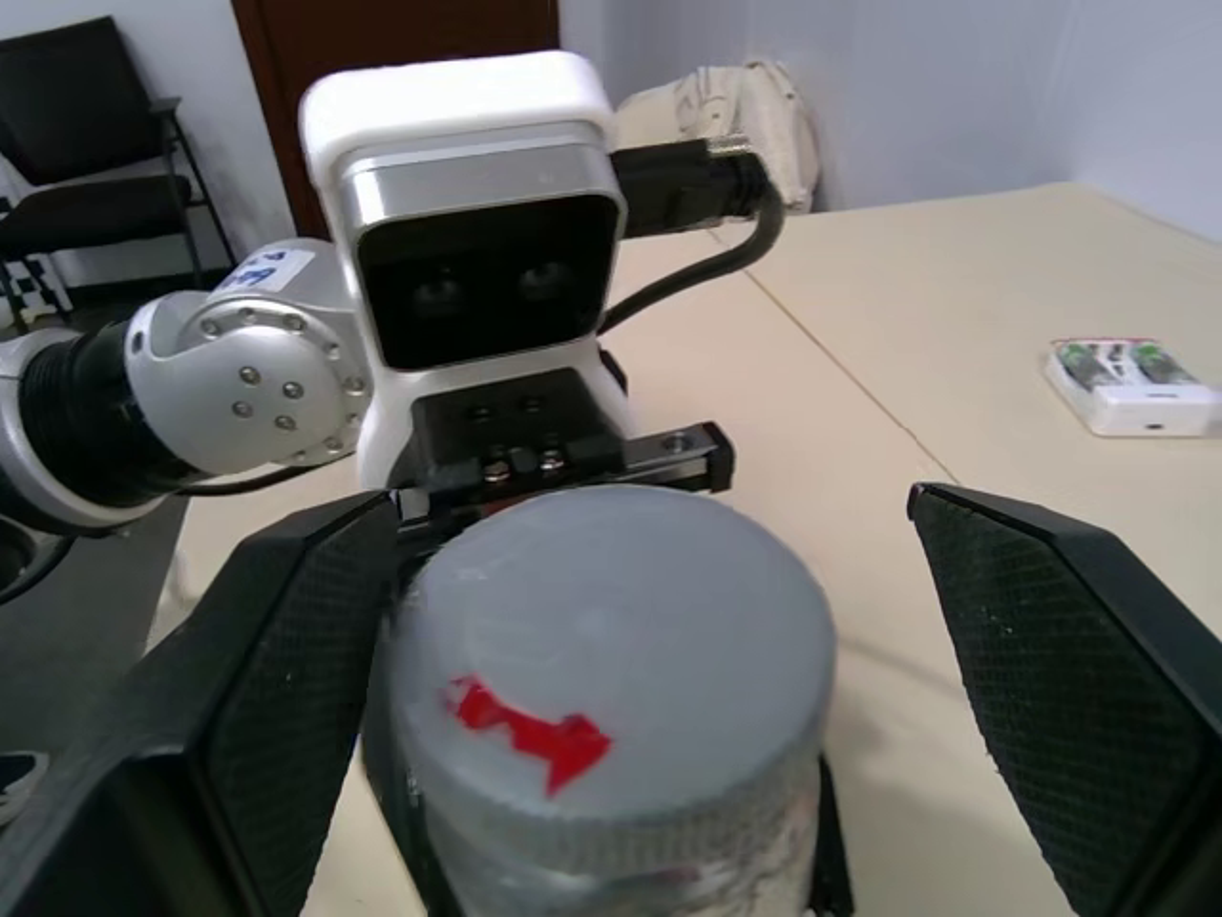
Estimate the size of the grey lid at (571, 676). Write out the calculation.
Real span ≈ 4.5 cm
Edges: (394, 676), (831, 676)
Span in pixels = 831 - 394 = 437 px
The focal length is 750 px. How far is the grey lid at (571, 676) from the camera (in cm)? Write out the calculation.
Distance = focal length · real span / span in pixels = 750 · 4.5 / 437 = 7.7 cm
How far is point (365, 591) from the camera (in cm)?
8.3
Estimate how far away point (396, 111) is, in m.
0.107
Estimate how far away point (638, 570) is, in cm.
8.3
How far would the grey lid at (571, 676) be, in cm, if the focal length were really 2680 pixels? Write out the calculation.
Distance = focal length · real span / span in pixels = 2680 · 4.5 / 437 = 27.6 cm
